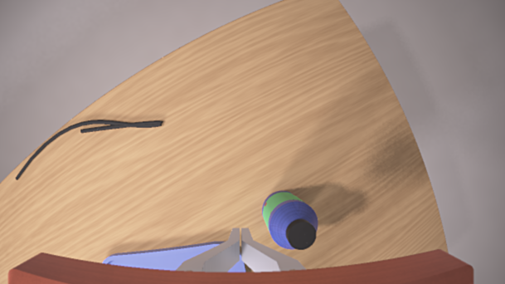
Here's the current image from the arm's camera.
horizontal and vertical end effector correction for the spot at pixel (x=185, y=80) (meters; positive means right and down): (-0.081, -0.157)
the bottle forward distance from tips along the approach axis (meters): 0.100
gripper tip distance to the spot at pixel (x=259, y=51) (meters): 0.295
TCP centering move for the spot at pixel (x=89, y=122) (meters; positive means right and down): (-0.235, -0.099)
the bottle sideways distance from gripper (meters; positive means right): +0.052
